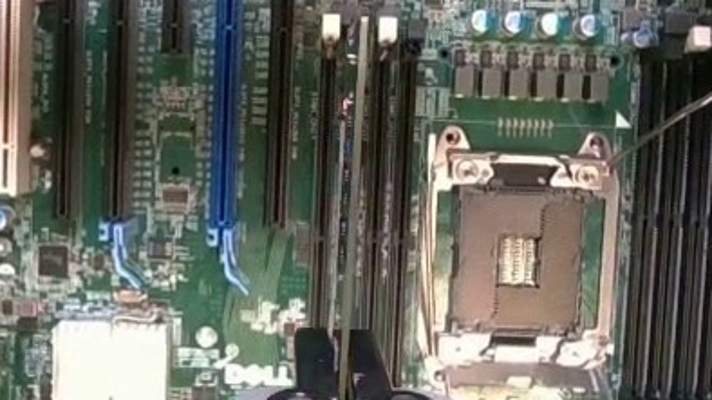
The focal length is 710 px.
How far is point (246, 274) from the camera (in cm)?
28.2
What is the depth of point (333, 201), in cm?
27.7
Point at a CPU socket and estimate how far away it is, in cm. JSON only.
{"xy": [517, 252], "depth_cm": 27.9}
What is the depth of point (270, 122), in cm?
27.3
